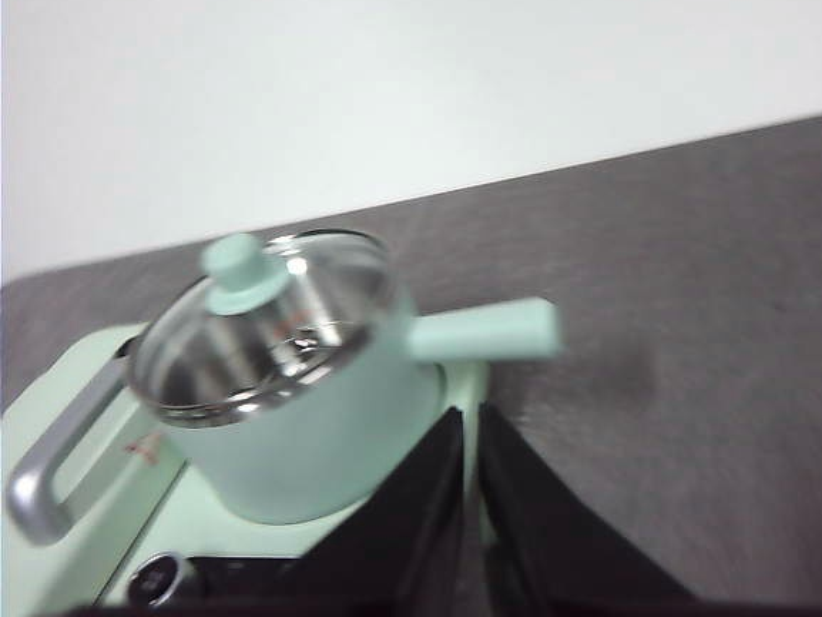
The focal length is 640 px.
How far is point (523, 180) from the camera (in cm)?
73.4
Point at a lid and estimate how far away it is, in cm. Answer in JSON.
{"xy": [282, 311], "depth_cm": 34.1}
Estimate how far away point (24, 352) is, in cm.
75.4
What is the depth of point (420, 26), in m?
0.675
